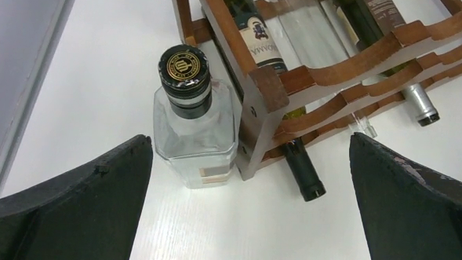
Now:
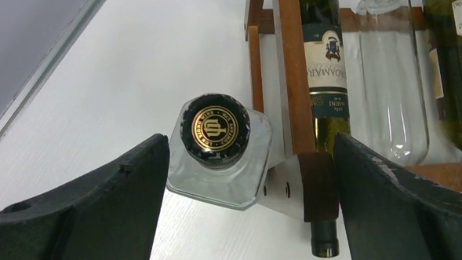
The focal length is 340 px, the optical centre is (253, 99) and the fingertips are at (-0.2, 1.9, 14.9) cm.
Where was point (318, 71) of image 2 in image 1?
[253, 51]
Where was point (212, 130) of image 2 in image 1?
[181, 67]
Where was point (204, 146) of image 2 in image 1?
[179, 78]
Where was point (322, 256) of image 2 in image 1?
[312, 199]
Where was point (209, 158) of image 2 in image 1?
[185, 86]
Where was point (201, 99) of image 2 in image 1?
[168, 51]
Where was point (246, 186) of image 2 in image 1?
[224, 133]
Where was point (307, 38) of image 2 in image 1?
[238, 27]
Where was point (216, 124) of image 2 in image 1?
[183, 63]
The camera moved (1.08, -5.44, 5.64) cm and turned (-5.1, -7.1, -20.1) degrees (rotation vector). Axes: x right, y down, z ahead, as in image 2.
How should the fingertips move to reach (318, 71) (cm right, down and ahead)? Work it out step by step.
Match in image 1: (253, 51)
Lens distortion: small
With the camera's turn undone = (253, 51) rotated by (5.1, 7.1, 20.1) degrees = (317, 30)
Disparity in y = 30 - 71 = -41 px
Pixels from centre = 30 - 99 = -69 px
Depth = (focal length · move down - pixels from centre · move ahead) / disparity = (340 · (-5.44) - (-69) · 5.64) / (-41) = (-1849.6 - (-389.16)) / (-41) = -1460.44 / (-41) = 35.6 cm
Right of the camera = (x - centre x) · depth / focal length = (318 - 253) · 35.6 / 340 = 6.8 cm
Down from the camera = (y - centre y) · depth / focal length = (71 - 99) · 35.6 / 340 = -2.9 cm
From the fingertips = (right, down, depth) - fingertips = (6.8, -2.9, 35.6) - (-0.2, 1.9, 14.9) = (7.0, -4.8, 20.7) cm
Between the fingers? no
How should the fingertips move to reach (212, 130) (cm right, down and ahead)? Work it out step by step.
Match in image 1: (181, 67)
Lens distortion: small
With the camera's turn undone = (181, 67) rotated by (5.1, 7.1, 20.1) degrees = (243, 22)
Disparity in y = 22 - 130 = -108 px
Pixels from centre = 22 - 99 = -77 px
Depth = (focal length · move down - pixels from centre · move ahead) / disparity = (340 · (-5.44) - (-77) · 5.64) / (-108) = (-1849.6 - (-434.28)) / (-108) = -1415.32 / (-108) = 13.1 cm
Right of the camera = (x - centre x) · depth / focal length = (212 - 253) · 13.1 / 340 = -1.6 cm
Down from the camera = (y - centre y) · depth / focal length = (130 - 99) · 13.1 / 340 = 1.2 cm
From the fingertips = (right, down, depth) - fingertips = (-1.6, 1.2, 13.1) - (-0.2, 1.9, 14.9) = (-1.4, -0.7, -1.8) cm
Between the fingers? no
